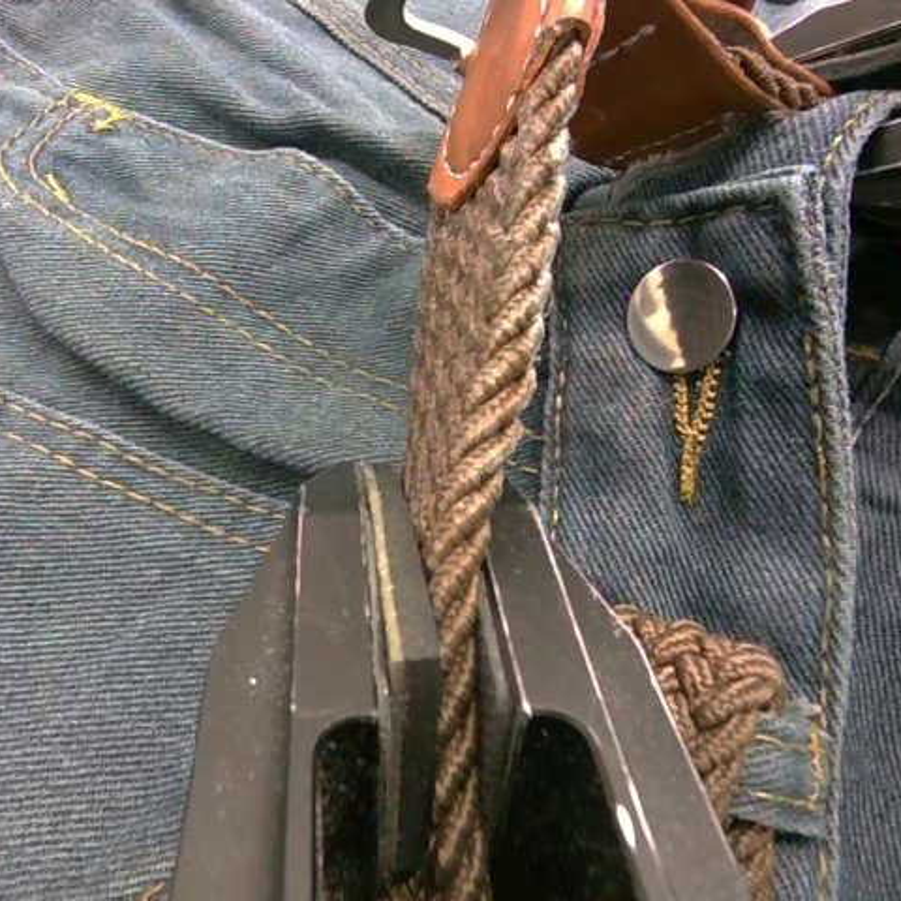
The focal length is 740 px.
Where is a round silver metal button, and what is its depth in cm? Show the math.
Location: (682, 314)
Opposite edges: (682, 259), (682, 372)
Size in the image = 372 - 259 = 113 px
Real size ≈ 1.6 cm
Distance from the camera = focal length × real size / size in the image = 740 × 1.6 / 113 = 10.5 cm
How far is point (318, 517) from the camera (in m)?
0.074
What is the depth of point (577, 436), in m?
0.107
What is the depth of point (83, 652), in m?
0.099
